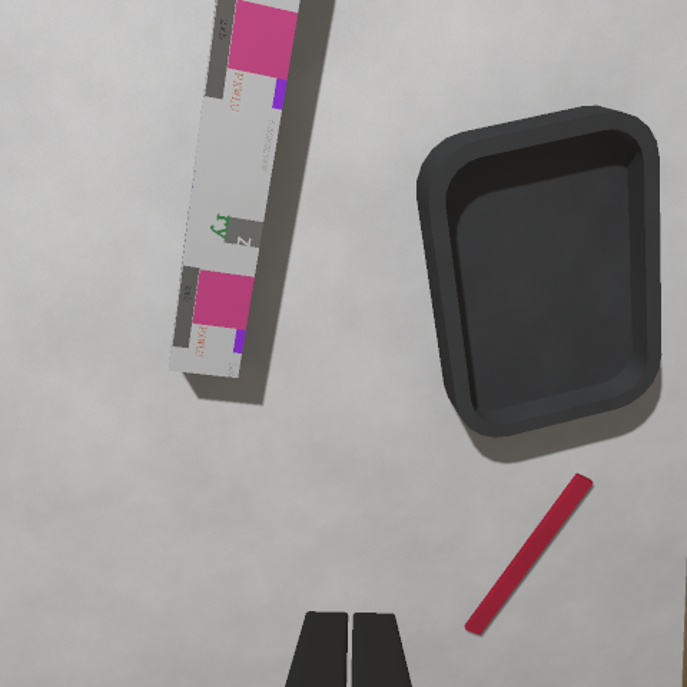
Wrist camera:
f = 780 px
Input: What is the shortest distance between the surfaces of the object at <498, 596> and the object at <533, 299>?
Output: roughly 0.054 meters
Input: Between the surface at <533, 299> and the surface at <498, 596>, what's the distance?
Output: roughly 0.202 meters
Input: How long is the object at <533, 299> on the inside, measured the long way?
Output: roughly 0.145 meters
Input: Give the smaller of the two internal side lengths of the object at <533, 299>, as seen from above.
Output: roughly 0.099 meters
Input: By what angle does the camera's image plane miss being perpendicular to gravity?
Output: roughly 25 deg
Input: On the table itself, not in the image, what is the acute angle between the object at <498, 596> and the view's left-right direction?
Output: roughly 60 deg
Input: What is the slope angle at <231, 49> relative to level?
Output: roughly 0 deg
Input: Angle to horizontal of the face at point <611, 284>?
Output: roughly 0 deg
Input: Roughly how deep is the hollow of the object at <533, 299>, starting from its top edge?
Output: roughly 0.017 meters
